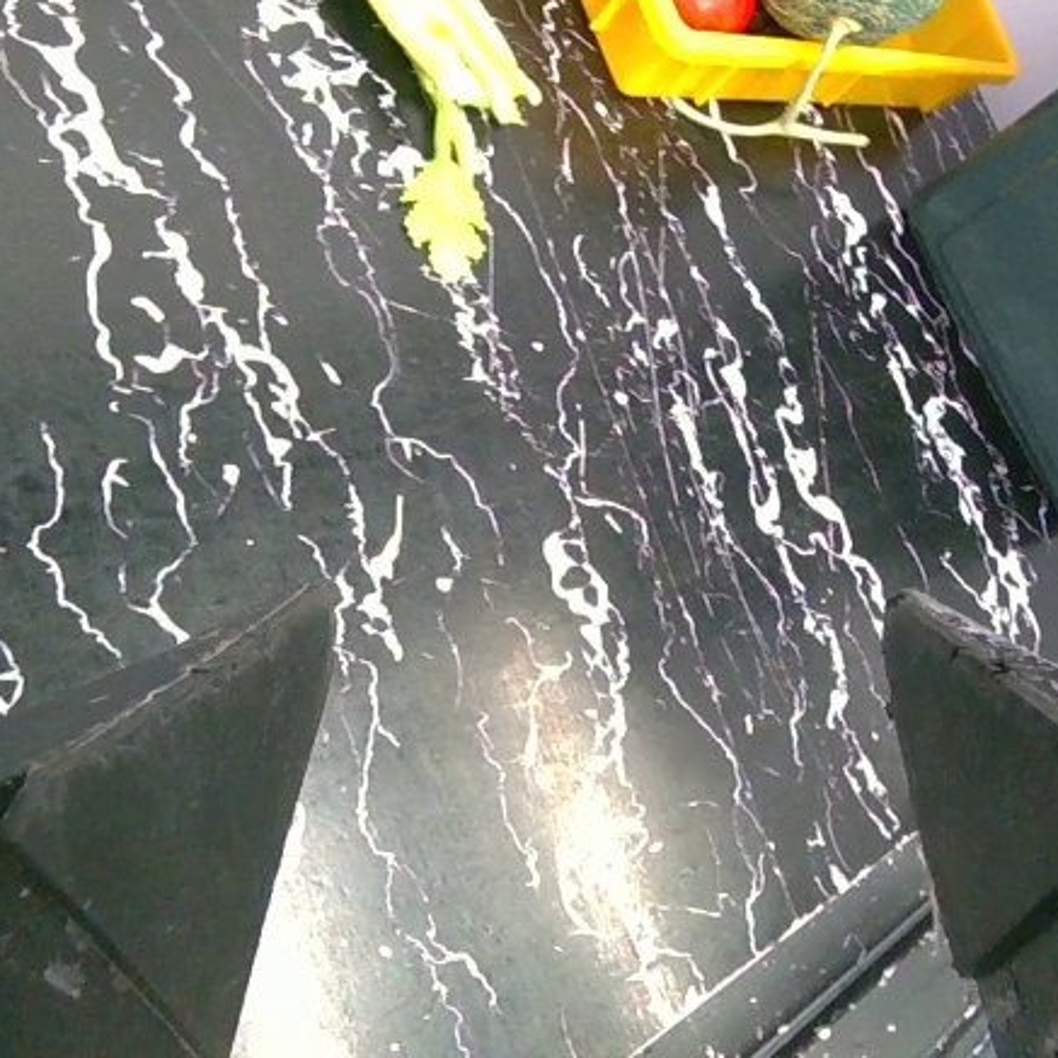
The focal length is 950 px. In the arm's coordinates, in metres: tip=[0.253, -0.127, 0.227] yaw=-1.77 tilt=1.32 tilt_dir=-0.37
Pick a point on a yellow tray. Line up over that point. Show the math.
Yellow tray: at (703, 66)
Going straight down, the gripper lands at: (250, 755)
Offset right in the image: about 0.171 m
Offset up in the image: about 0.375 m
Image right, in the arm's axes = (cos(yaw), sin(yaw)) = (cos(-1.77), sin(-1.77)) = (-0.198, -0.980)
Image up, in the arm's axes = (-sin(yaw), cos(yaw)) = (0.980, -0.198)
Move = offset right * image right + offset up * image up = 0.171 * (-0.198, -0.980) + 0.375 * (0.980, -0.198) = (0.334, -0.242) m
New position = tip + move = (0.253, -0.127) + (0.334, -0.242) = (0.587, -0.369) m
Distance to move = sqrt(0.334^2 + (-0.242)^2) = 0.412 m
Lined up to begin with (within 0.02 m)? 0.412 >= 0.02, so no
